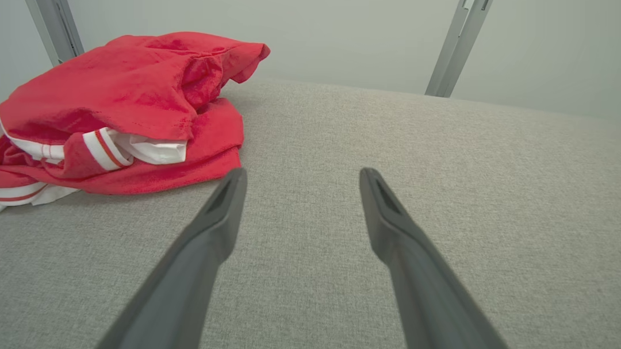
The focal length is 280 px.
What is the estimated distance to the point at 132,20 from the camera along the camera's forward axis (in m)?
0.674

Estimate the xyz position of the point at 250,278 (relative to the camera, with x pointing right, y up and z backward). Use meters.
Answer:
(-0.044, -0.077, -0.209)

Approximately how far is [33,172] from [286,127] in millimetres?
247

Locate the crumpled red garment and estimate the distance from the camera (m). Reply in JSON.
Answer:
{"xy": [116, 112], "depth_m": 0.210}

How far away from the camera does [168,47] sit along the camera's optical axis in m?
0.277

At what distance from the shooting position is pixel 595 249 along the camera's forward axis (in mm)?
258

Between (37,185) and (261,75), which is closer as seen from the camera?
(37,185)

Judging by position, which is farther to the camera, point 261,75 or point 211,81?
point 261,75

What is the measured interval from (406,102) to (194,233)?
43.9 centimetres

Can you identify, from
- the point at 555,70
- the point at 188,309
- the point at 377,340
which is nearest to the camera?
the point at 188,309

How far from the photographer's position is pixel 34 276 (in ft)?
0.628

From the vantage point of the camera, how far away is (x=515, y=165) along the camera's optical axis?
0.336 meters

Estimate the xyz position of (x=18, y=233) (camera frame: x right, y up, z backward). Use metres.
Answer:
(-0.246, -0.050, -0.216)

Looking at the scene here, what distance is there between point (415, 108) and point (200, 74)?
312mm

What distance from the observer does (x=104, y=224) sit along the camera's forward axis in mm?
225

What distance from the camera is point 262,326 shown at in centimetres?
19.0

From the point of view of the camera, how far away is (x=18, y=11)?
0.505 metres

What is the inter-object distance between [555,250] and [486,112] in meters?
0.270
